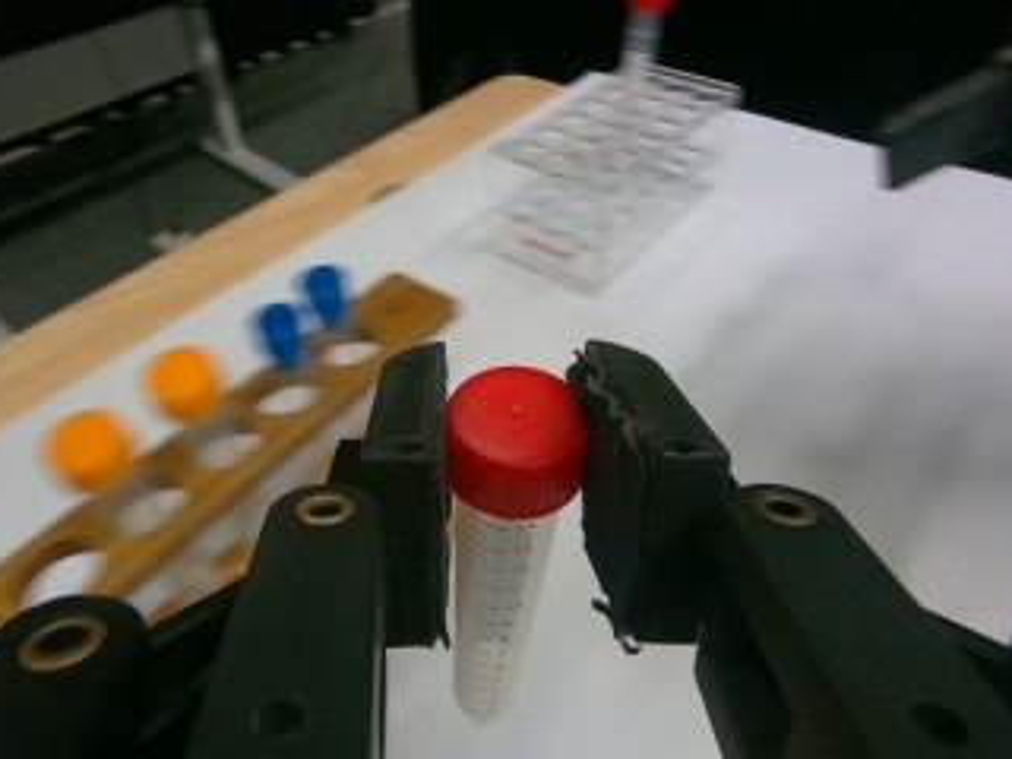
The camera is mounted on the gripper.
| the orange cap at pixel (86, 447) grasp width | 22 millimeters |
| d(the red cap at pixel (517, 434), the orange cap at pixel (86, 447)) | 138 millimeters |
